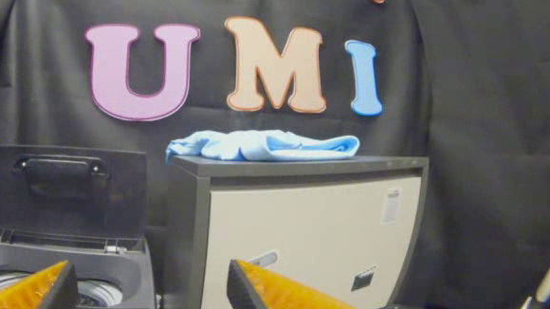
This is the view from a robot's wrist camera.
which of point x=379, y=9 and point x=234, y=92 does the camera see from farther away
point x=379, y=9
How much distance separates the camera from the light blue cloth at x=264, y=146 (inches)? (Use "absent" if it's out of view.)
14.7 in
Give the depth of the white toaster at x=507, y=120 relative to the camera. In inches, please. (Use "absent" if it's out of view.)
absent
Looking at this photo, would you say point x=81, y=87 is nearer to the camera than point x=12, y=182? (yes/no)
no
